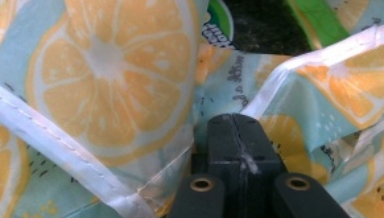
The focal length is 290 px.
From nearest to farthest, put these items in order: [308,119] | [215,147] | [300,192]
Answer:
[300,192]
[215,147]
[308,119]

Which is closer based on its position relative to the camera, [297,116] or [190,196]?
[190,196]

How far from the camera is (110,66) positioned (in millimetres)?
91

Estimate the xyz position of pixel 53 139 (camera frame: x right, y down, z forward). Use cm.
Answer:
(-4.2, 0.9, 8.9)

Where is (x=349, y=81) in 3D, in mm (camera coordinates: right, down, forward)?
(68, -12, 121)

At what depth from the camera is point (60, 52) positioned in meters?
0.091

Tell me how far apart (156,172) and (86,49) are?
4.4 cm

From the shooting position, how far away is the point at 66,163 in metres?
0.087

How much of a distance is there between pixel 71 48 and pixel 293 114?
82 mm

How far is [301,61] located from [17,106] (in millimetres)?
107

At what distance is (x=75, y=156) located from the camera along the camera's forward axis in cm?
8.8

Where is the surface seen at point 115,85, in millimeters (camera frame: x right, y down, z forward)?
(-24, -7, 92)

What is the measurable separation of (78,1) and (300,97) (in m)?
0.085

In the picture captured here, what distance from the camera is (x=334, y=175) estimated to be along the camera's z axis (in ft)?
0.339

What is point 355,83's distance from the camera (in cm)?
12.1

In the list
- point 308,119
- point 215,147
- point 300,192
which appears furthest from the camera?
point 308,119

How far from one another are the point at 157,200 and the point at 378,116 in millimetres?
94

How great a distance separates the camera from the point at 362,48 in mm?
131

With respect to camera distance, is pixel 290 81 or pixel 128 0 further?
pixel 290 81

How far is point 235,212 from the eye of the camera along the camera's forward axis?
0.250ft

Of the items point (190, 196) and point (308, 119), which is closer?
point (190, 196)

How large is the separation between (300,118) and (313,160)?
0.055ft

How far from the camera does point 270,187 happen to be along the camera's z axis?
0.247ft
